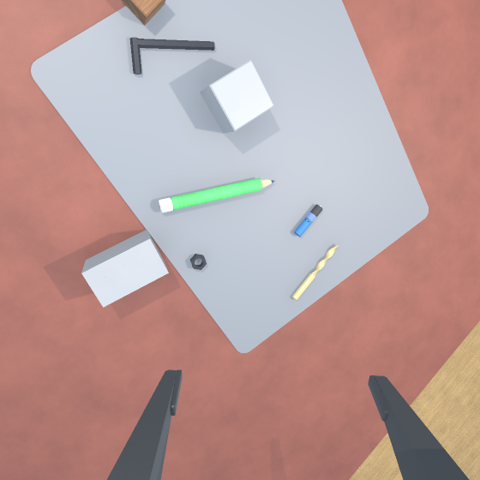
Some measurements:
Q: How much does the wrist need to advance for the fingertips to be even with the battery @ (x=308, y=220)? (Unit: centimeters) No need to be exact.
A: 32 cm
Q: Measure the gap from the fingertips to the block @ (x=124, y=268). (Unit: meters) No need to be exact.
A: 0.26 m
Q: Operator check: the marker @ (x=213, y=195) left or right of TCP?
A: left
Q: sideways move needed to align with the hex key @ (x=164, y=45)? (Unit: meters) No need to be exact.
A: 0.09 m to the left
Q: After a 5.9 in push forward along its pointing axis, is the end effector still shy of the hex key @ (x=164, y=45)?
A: yes
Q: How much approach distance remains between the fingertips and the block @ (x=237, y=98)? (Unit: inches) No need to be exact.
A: 11 in
